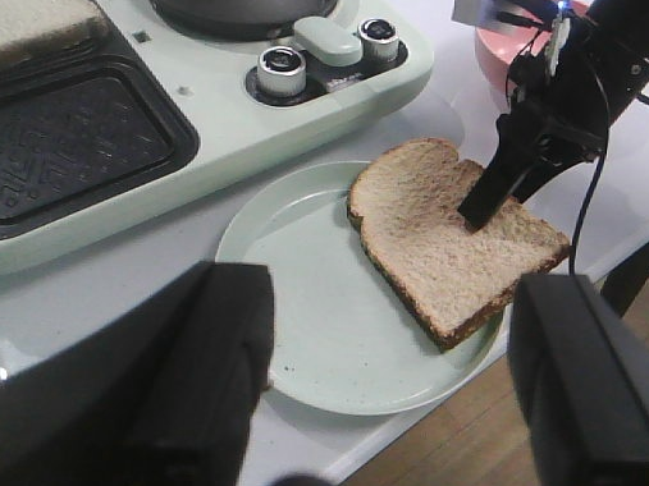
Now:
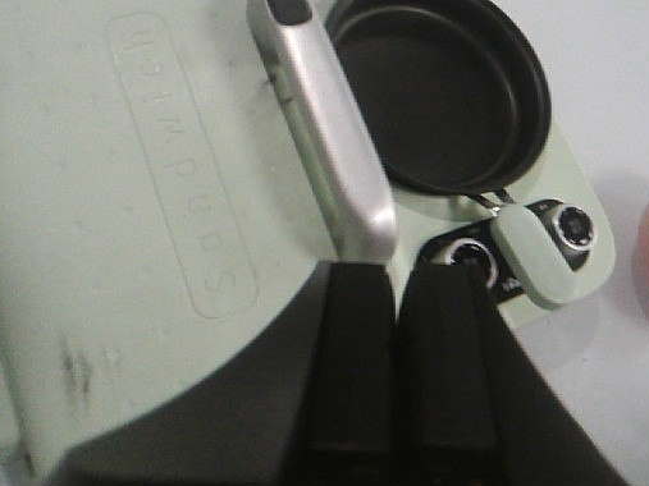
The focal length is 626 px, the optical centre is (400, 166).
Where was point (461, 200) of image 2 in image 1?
[280, 40]
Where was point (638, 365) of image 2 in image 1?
hidden
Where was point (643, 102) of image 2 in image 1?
out of view
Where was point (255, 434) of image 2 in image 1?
on the gripper
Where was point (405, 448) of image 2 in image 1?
on the gripper
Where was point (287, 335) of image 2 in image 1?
on the gripper
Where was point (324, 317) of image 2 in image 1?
on the gripper
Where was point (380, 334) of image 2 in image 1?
on the gripper
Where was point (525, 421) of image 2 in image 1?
on the gripper
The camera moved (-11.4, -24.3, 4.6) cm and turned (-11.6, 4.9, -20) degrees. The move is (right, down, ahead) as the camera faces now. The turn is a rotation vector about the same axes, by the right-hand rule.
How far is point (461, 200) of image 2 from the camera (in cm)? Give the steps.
In image 1: (280, 40)
Lens distortion: small
Without the rotation = (280, 40) rotated by (11.6, -4.9, 20) degrees = (292, -148)
Shift in y = -148 − 200 = -348 px
Pixels from centre = -148 − 166 = -314 px
Depth = (focal length × move down − pixels from centre × move ahead) / shift = (626 × (-24.3) − (-314) × 4.6) / (-348) = (-15211.8 − (-1444.4)) / (-348) = -13767.4 / (-348) = 39.6 cm
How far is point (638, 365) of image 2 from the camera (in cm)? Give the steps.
In image 1: hidden, so can't triangulate
Depth by eye ≈ 47.4 cm
